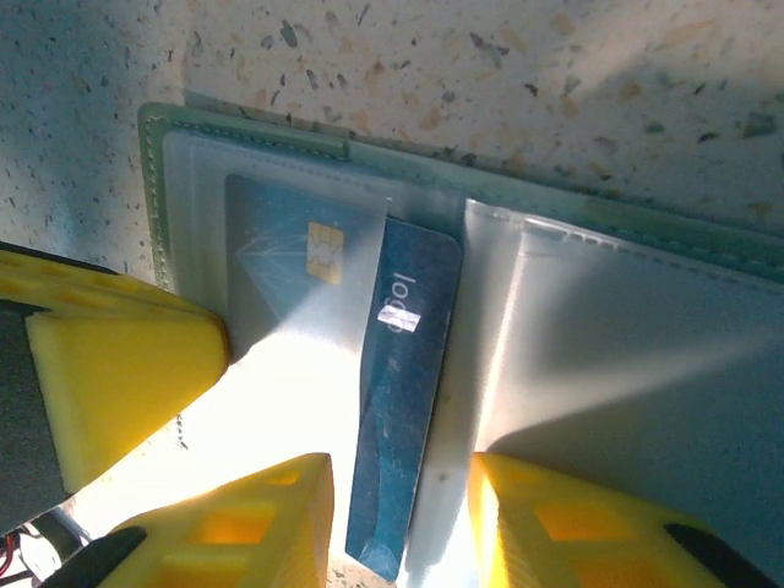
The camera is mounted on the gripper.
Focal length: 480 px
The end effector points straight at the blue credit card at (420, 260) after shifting 0.3 cm to the right and 4.1 cm up.
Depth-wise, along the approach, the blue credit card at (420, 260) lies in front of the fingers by 1.1 cm.
